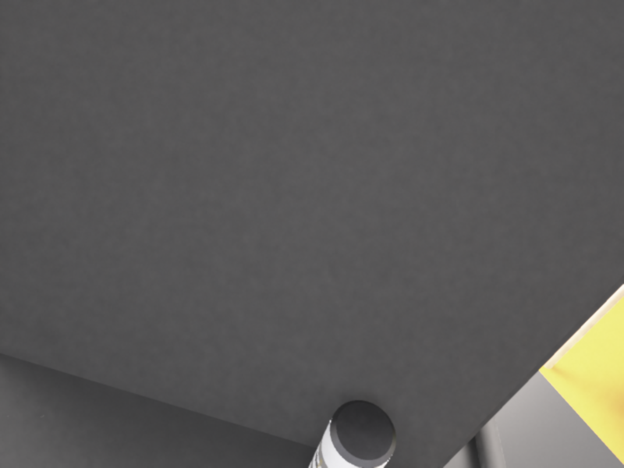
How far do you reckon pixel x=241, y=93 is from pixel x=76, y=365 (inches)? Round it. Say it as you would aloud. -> Fifteen inches.
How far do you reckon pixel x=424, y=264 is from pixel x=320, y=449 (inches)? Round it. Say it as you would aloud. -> Eight inches.
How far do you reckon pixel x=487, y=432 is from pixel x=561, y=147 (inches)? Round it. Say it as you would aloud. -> Fifteen inches.
